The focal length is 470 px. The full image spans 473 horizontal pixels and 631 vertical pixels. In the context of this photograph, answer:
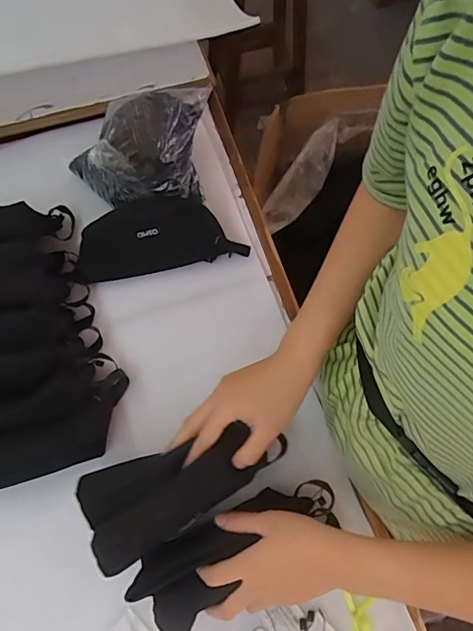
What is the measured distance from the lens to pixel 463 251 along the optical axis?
0.238 metres

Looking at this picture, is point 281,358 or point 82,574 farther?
point 82,574

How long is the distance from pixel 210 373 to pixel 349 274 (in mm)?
243

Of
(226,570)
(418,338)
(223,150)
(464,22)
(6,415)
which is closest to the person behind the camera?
(464,22)

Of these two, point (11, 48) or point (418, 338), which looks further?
point (11, 48)

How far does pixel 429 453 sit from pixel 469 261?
0.195 meters

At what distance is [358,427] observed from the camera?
42.5 centimetres

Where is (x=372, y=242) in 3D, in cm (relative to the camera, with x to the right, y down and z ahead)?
(12.6, -6.8, 43.8)

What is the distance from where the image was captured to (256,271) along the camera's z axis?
2.118ft

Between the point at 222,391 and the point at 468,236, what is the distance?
0.911 ft

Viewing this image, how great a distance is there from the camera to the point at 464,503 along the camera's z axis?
0.364 metres

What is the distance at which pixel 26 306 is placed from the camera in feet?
1.846

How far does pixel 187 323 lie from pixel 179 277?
68 mm

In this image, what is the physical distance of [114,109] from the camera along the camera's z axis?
1.978 feet

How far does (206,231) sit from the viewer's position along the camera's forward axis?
0.625 meters

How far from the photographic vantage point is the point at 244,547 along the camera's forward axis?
441 mm

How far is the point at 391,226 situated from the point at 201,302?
11.15 inches

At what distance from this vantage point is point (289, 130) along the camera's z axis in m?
1.036

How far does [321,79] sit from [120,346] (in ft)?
5.315

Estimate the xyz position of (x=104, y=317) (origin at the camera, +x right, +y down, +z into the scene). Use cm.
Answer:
(-17.4, 0.2, 62.3)

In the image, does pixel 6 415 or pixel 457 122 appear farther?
pixel 6 415

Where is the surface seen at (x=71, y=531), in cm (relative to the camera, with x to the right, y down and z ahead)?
(-19.1, 25.0, 54.8)

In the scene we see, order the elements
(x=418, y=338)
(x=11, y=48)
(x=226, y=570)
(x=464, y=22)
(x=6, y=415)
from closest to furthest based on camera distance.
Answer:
1. (x=464, y=22)
2. (x=418, y=338)
3. (x=226, y=570)
4. (x=6, y=415)
5. (x=11, y=48)
